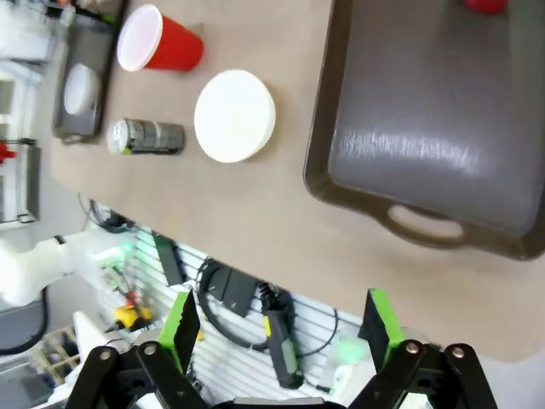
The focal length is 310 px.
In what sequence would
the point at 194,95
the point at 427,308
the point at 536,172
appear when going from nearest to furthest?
1. the point at 536,172
2. the point at 427,308
3. the point at 194,95

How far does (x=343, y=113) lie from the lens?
0.337 metres

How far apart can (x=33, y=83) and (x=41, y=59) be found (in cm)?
29.3

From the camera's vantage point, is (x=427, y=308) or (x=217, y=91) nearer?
(x=427, y=308)

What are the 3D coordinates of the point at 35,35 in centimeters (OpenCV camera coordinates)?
(-270.6, -197.1, 227.1)

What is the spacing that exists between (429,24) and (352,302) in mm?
342

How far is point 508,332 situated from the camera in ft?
0.896

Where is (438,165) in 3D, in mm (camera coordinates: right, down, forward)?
(170, -48, 294)

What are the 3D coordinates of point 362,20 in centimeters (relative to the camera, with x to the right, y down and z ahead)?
(10.1, -22.5, 30.7)

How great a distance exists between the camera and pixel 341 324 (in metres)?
0.528

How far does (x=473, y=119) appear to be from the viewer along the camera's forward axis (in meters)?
0.268

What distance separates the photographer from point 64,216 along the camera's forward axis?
8.163 feet

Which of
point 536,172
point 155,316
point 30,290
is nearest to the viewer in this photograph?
point 536,172

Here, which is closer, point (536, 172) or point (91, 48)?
point (536, 172)

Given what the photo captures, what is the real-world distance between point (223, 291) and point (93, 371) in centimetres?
56.5

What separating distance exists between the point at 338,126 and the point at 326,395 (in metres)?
0.462

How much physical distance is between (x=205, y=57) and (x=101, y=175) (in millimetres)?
354

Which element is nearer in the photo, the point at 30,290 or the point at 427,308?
the point at 427,308

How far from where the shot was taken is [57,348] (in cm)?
229.4

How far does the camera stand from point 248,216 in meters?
0.421

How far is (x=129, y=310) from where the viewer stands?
75.4cm

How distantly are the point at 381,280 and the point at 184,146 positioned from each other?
34.7 centimetres

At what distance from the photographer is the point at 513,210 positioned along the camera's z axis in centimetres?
25.9
